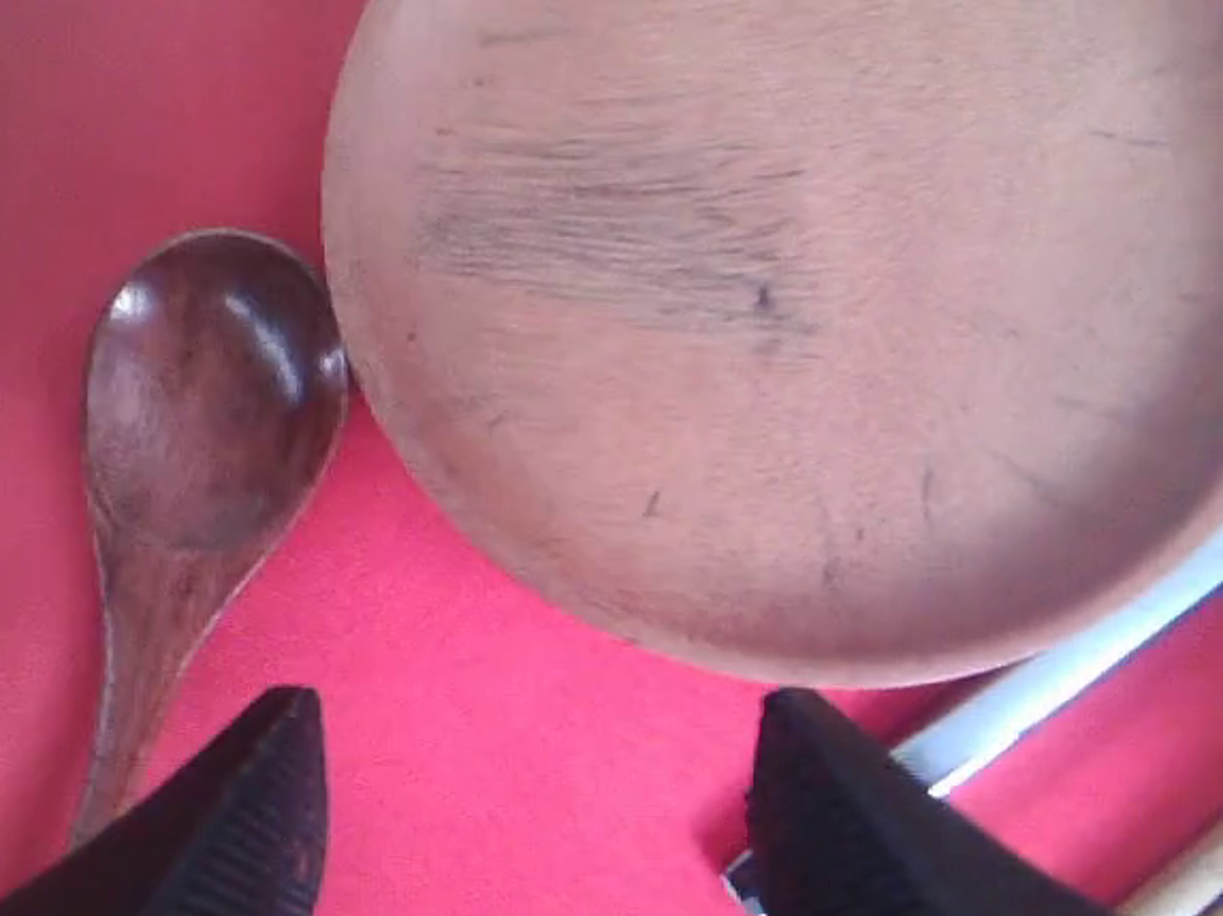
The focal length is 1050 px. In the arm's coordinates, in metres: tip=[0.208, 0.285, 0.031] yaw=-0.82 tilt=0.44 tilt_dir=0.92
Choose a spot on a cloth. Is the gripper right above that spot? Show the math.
Cloth: at (474, 727)
Going straight down, the gripper lands at: (562, 708)
Error right in the picture ≈ -0.014 m
Error up in the picture ≈ -0.003 m
Picture right, in the arm's axes = (cos(yaw), sin(yaw)) = (cos(-0.82), sin(-0.82)) = (0.682, -0.731)
Picture up, in the arm's axes = (-sin(yaw), cos(yaw)) = (0.731, 0.682)
Move = error right × picture right + error up × picture up = -0.014 × (0.682, -0.731) + (-0.003) × (0.731, 0.682) = (-0.012, 0.008) m
Goal = tip + move = (0.208, 0.285) + (-0.012, 0.008) = (0.196, 0.293) m
Distance to move = √((-0.012)² + 0.008²) = 0.014 m
Lined up (within 0.02 m)? 0.014 < 0.02, so yes
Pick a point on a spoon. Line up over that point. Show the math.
Spoon: at (197, 449)
Going straight down, the gripper lands at: (562, 708)
Error right in the picture ≈ -0.058 m
Error up in the picture ≈ 0.039 m
Picture right, in the arm's axes = (cos(yaw), sin(yaw)) = (cos(-0.82), sin(-0.82)) = (0.682, -0.731)
Picture up, in the arm's axes = (-sin(yaw), cos(yaw)) = (0.731, 0.682)
Move = error right × picture right + error up × picture up = -0.058 × (0.682, -0.731) + 0.039 × (0.731, 0.682) = (-0.011, 0.069) m
Goal = tip + move = (0.208, 0.285) + (-0.011, 0.069) = (0.197, 0.354) m
Distance to move = √((-0.011)² + 0.069²) = 0.070 m
Lined up before the move (within 0.02 m)? 0.070 ≥ 0.02, so no
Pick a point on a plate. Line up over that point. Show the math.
Plate: at (775, 321)
Going straight down, the gripper lands at: (562, 708)
Error right in the picture ≈ 0.032 m
Error up in the picture ≈ 0.063 m
Picture right, in the arm's axes = (cos(yaw), sin(yaw)) = (cos(-0.82), sin(-0.82)) = (0.682, -0.731)
Picture up, in the arm's axes = (-sin(yaw), cos(yaw)) = (0.731, 0.682)
Move = error right × picture right + error up × picture up = 0.032 × (0.682, -0.731) + 0.063 × (0.731, 0.682) = (0.068, 0.020) m
Goal = tip + move = (0.208, 0.285) + (0.068, 0.020) = (0.276, 0.305) m
Distance to move = √(0.068² + 0.020²) = 0.071 m
Lined up before the move (within 0.02 m)? 0.071 ≥ 0.02, so no
